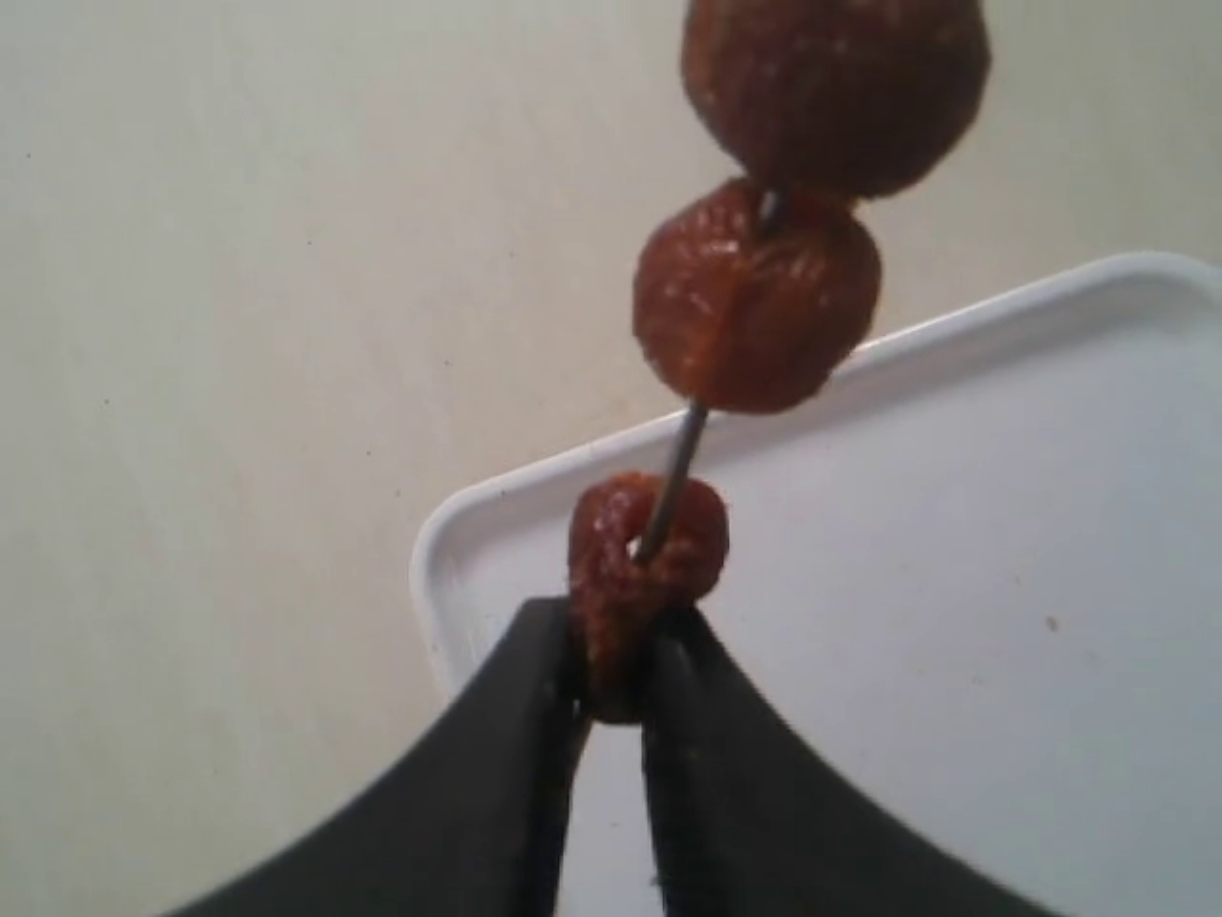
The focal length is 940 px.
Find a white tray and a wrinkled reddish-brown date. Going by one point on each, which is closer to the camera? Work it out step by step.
White tray: at (969, 593), depth ~ 27.3 cm
Wrinkled reddish-brown date: at (617, 593), depth ~ 11.1 cm
Depths: 11.1 < 27.3
Closer: wrinkled reddish-brown date
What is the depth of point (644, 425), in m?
0.298
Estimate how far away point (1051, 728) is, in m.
0.265
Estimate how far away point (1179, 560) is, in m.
0.258
